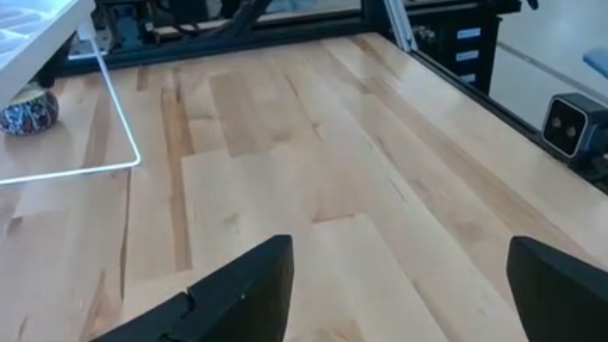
Query: How far would I have to move to get from the spot at [88, 267] to the spot at [437, 206] in a straight line? Measure in centimetres. Just the number.
Result: 25.5
Query: Tell me the distance from the viewpoint to the spot at [13, 240]. Measure in centimetres. Just the number.
Result: 36.3
Query: What's the distance to the spot at [526, 60] from the camera position? Measure in centimetres. Just the number.
Result: 266.5
Query: please estimate depth for the spot at [119, 6]
Measure in centimetres. Just the number.
Result: 63.1
